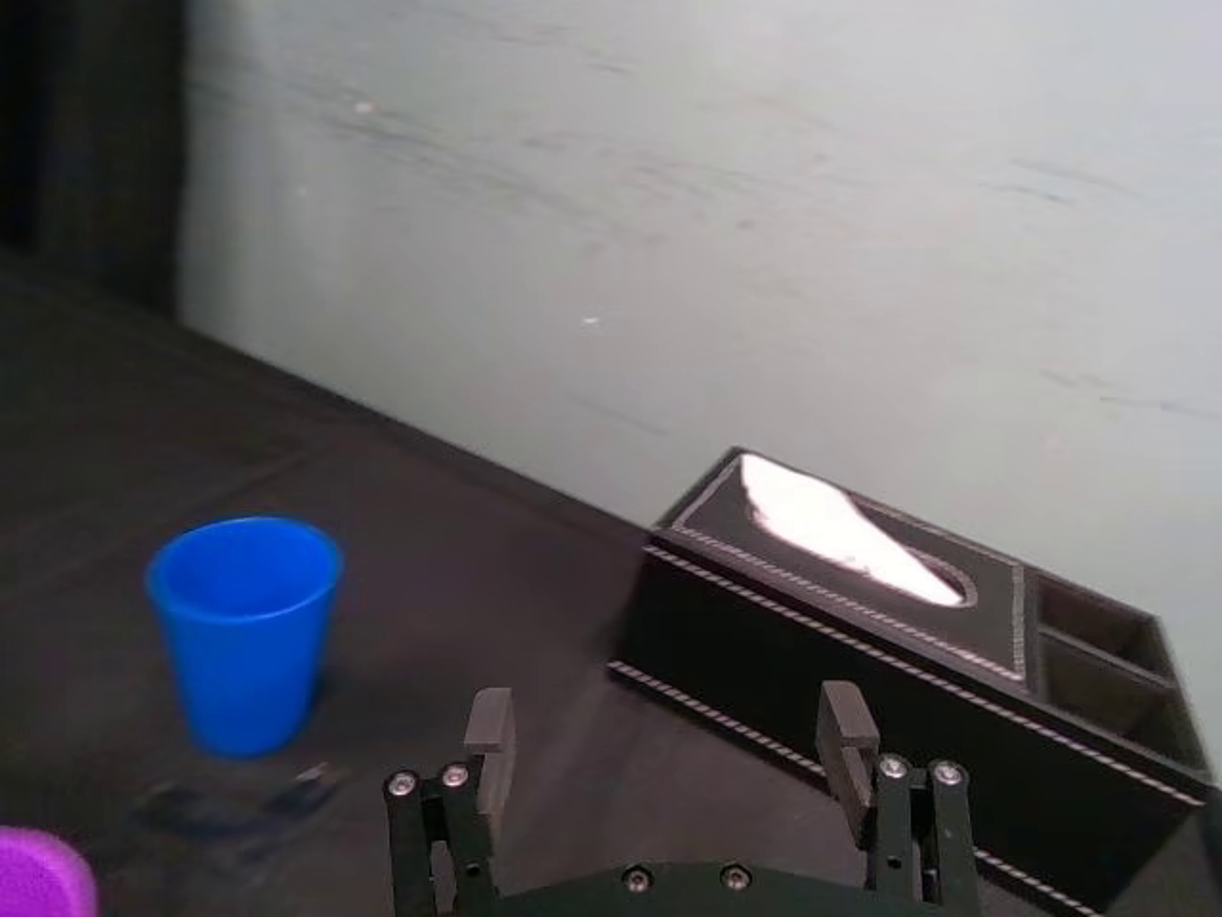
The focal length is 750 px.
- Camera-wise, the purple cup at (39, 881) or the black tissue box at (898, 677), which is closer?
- the purple cup
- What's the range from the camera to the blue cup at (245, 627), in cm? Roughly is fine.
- 26cm
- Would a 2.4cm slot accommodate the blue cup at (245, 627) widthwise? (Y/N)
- N
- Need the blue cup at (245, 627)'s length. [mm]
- 93mm
